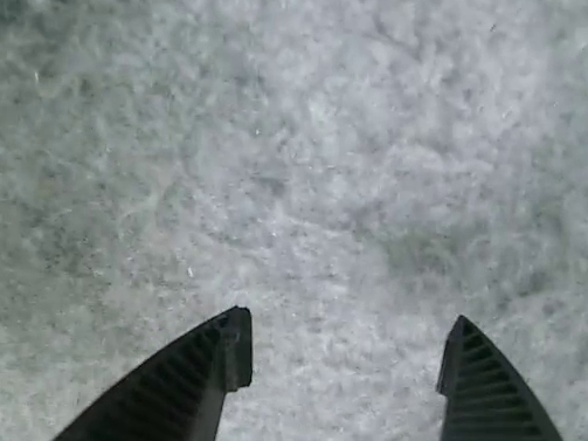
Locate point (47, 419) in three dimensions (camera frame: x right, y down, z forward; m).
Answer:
(-0.101, 0.081, 0.212)

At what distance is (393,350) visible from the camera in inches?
7.72

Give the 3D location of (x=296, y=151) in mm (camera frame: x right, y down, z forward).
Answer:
(1, -21, 164)

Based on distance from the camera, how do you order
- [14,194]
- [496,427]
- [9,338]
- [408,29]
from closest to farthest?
[496,427], [408,29], [14,194], [9,338]

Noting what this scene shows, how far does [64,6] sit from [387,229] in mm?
116

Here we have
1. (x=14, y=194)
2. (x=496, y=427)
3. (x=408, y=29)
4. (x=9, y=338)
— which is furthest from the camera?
(x=9, y=338)

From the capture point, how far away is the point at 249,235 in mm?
176

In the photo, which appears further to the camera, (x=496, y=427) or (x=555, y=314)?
(x=555, y=314)

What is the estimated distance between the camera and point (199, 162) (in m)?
0.165

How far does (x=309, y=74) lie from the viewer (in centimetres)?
15.4

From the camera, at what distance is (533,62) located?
0.152m

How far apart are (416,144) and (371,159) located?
0.014 meters

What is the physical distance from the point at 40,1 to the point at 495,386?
0.148 meters

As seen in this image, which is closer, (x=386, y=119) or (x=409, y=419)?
(x=386, y=119)

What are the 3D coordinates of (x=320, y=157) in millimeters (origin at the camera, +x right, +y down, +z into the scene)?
(8, -20, 164)

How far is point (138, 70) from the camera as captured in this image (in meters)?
0.154

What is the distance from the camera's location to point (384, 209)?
0.563 feet

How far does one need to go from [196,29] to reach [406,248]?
94 millimetres

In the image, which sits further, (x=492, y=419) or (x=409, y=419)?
(x=409, y=419)

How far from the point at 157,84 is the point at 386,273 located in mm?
96

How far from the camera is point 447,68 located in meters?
0.153

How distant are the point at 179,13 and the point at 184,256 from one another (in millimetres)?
77

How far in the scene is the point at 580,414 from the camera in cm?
20.9
